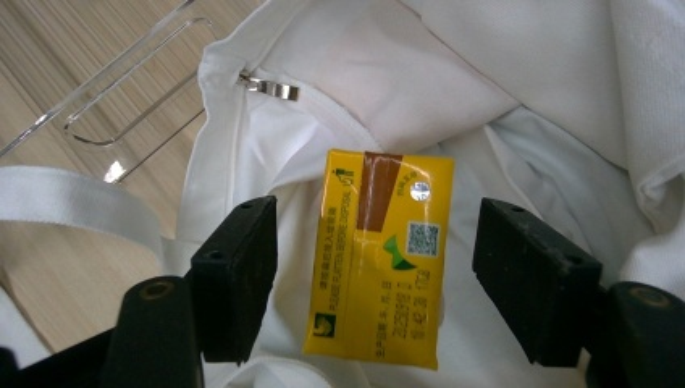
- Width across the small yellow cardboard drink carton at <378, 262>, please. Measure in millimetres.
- 38 mm.
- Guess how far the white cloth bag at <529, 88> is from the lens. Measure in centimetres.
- 17.0 cm.
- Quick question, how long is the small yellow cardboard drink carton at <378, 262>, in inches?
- 2.4 in.
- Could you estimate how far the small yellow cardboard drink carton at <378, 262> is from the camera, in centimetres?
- 10.4 cm.
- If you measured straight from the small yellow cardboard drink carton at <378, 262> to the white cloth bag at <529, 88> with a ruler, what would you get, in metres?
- 0.126 m.
